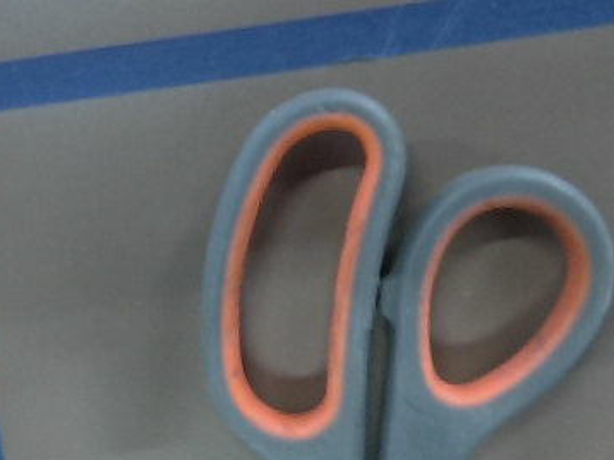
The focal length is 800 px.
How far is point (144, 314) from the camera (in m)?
0.17
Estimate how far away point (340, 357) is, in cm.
16.0
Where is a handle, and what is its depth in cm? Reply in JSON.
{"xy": [314, 445], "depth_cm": 15.9}
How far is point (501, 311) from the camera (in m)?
0.17
